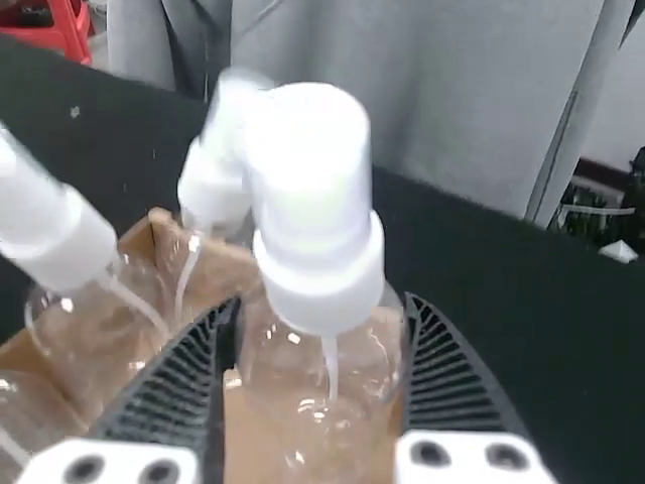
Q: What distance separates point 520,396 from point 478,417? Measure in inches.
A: 6.3
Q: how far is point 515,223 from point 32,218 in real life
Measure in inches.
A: 10.7
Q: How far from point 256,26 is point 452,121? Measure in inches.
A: 9.9
